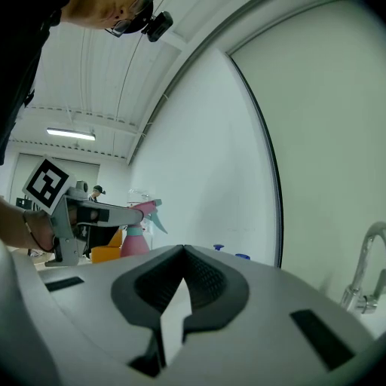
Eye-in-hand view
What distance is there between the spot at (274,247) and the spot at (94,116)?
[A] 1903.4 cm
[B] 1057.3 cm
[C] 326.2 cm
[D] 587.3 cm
C
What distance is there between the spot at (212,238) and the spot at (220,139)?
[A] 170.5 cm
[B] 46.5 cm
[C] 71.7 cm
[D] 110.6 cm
B
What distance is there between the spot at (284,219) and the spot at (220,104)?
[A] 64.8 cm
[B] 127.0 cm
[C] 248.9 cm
A
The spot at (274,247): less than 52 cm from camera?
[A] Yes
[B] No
A
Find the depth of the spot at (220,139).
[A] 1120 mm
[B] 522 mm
B
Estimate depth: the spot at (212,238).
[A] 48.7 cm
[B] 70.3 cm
A
